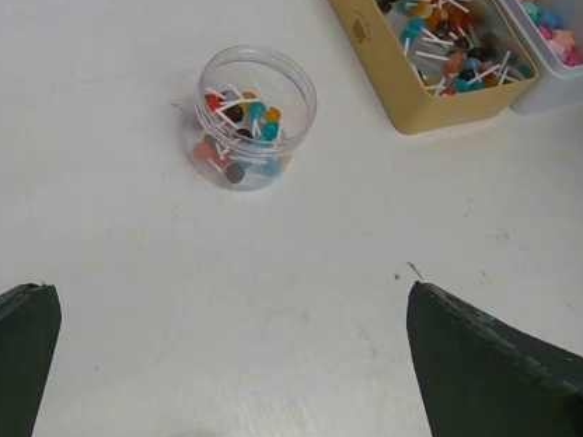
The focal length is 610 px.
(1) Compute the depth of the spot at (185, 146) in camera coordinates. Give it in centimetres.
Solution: 44.5
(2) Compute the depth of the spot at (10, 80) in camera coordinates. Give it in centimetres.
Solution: 42.7
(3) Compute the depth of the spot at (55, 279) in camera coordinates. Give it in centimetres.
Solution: 37.7
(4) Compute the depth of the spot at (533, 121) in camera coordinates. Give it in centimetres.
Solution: 55.8
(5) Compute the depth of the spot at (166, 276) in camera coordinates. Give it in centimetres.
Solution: 39.9
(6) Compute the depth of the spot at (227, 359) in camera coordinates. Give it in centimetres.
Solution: 38.7
